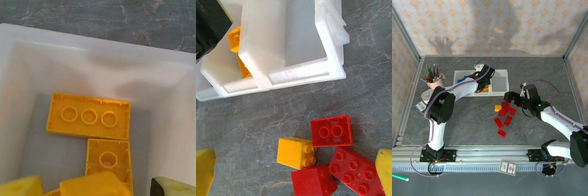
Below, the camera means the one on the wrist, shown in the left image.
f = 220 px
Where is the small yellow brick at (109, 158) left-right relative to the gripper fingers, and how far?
The left/right displacement of the small yellow brick at (109, 158) relative to the tool tip is 1.1 cm to the right.

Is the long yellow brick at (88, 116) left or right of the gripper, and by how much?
The left/right displacement of the long yellow brick at (88, 116) relative to the tool tip is 0.5 cm to the left.

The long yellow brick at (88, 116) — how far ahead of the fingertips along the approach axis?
Along where the gripper points, the separation between its tips and the long yellow brick at (88, 116) is 8.4 cm.

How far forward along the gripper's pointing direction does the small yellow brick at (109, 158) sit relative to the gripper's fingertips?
Along where the gripper points, the separation between its tips and the small yellow brick at (109, 158) is 6.2 cm.

